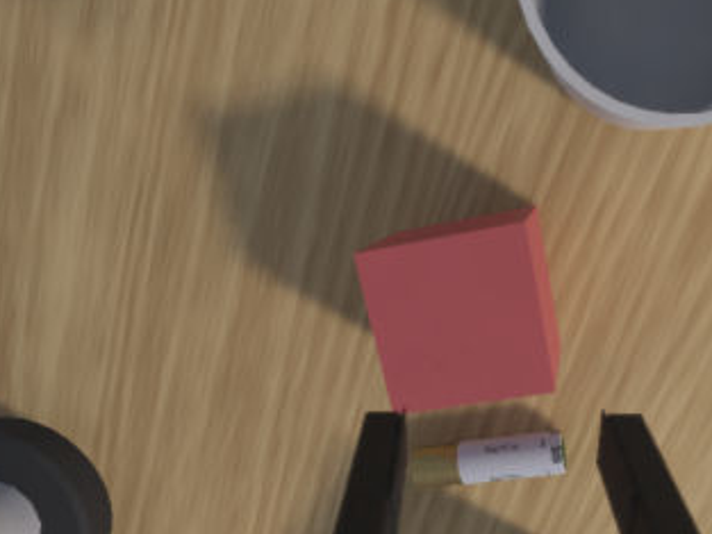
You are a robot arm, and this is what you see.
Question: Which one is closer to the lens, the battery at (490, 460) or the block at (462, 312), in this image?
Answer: the block

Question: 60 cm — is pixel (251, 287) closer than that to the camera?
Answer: yes

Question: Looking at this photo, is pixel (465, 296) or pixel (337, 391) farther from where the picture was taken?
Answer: pixel (337, 391)

